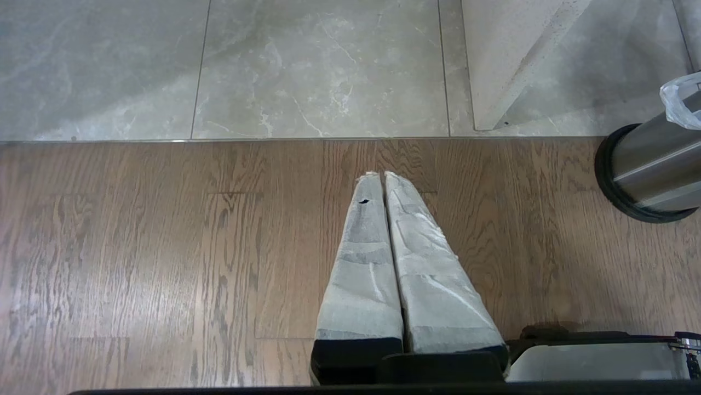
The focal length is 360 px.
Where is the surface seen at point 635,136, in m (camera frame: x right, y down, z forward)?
(0.592, -0.144, 0.732)

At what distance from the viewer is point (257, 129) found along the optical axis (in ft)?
2.802

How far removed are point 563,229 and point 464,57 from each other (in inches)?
18.86

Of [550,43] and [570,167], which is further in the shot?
[570,167]

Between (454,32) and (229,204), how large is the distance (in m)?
0.712

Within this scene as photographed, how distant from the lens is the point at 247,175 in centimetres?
82.3

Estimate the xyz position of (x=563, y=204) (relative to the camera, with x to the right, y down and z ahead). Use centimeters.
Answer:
(47.7, -0.1, 79.4)

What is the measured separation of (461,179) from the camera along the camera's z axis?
814 mm

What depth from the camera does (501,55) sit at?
67.7cm

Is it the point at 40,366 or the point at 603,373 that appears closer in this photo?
the point at 603,373

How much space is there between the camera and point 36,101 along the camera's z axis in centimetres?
88.2

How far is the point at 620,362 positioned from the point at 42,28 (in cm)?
143.8

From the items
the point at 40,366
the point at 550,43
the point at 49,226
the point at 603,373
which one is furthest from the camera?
the point at 49,226

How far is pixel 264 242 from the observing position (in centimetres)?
78.1

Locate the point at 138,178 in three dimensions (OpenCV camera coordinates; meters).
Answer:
(-0.491, -0.062, 0.824)

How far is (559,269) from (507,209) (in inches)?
6.37

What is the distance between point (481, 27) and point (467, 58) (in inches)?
4.28

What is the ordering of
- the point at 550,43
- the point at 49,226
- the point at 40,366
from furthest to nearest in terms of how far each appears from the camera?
1. the point at 49,226
2. the point at 40,366
3. the point at 550,43

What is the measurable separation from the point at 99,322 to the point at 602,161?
3.762 feet

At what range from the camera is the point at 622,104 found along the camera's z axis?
2.800 ft

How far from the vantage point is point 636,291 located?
74.2 cm

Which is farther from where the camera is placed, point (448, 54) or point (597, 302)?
point (448, 54)

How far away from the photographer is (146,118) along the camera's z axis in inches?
34.04
